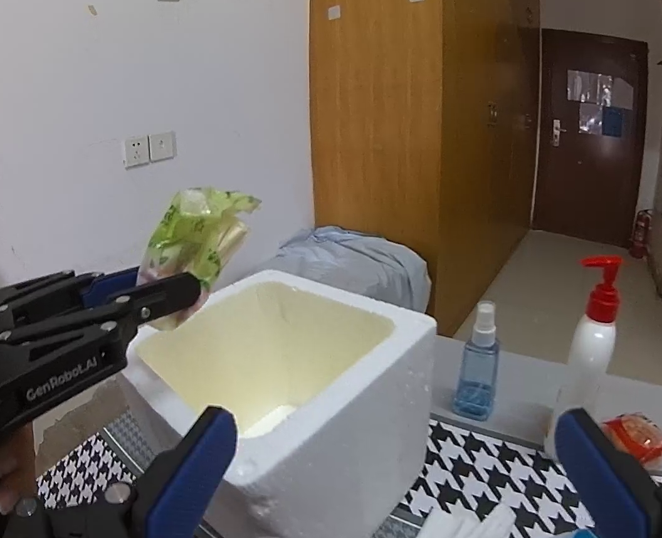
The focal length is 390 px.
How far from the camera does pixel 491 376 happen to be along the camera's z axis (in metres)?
0.345

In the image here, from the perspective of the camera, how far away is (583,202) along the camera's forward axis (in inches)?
118.56

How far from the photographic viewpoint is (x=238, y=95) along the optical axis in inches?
48.97

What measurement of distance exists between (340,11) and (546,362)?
1477 millimetres

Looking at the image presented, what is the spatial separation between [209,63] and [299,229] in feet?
2.659

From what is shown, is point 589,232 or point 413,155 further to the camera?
point 589,232

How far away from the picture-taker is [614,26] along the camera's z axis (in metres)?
2.239

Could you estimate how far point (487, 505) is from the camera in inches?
10.22

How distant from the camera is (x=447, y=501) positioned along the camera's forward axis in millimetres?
273

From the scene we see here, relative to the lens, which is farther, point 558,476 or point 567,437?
point 558,476

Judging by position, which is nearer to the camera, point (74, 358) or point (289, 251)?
point (74, 358)

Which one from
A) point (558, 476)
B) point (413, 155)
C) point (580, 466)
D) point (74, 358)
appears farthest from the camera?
point (413, 155)

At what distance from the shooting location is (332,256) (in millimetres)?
1466

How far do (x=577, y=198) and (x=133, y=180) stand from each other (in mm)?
3545

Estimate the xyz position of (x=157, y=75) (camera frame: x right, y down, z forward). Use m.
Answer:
(-0.549, -0.586, 0.978)

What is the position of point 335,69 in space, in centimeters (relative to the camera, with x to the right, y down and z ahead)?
(-0.8, -80.4, 141.0)

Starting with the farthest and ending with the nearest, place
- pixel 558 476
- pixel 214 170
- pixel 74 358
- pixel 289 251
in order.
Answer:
pixel 289 251
pixel 214 170
pixel 558 476
pixel 74 358

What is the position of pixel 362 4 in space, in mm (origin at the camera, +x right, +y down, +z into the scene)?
(75, -1035, 1238)

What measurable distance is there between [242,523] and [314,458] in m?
0.059

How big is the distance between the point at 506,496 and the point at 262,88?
1434 millimetres

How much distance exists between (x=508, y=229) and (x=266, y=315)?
2.558m

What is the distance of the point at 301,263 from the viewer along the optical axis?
4.738ft

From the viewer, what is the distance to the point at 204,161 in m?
1.203
